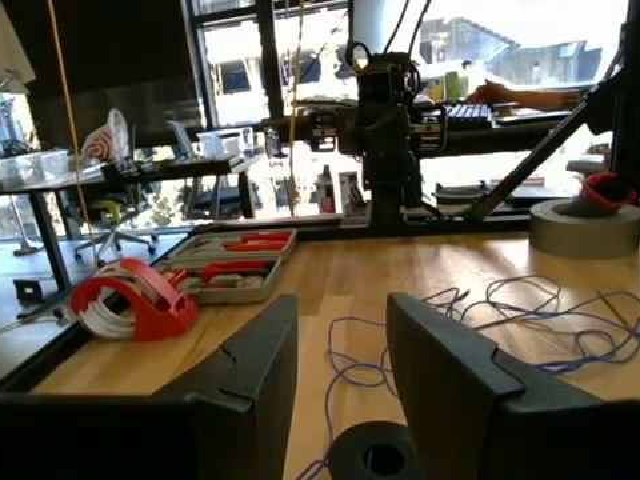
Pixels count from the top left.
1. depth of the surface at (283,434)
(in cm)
8.4 centimetres, roughly.
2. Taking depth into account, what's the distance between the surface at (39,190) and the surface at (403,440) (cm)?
Just about 270.1 centimetres.
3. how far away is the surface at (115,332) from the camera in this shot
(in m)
Roughly 0.507 metres from the viewpoint.
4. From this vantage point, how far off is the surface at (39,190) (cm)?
It's roughly 236.7 centimetres from the lens.
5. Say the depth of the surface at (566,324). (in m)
Estimated at 0.461 metres.
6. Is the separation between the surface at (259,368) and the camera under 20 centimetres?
yes
